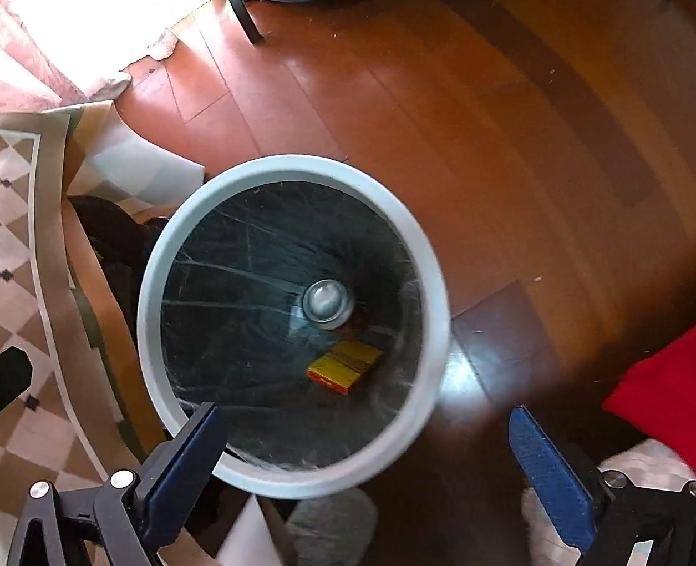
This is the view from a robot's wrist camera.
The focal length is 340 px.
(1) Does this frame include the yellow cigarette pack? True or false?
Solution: true
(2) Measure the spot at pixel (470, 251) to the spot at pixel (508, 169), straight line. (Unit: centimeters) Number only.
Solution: 15.1
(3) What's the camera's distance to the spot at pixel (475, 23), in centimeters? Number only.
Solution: 51.3
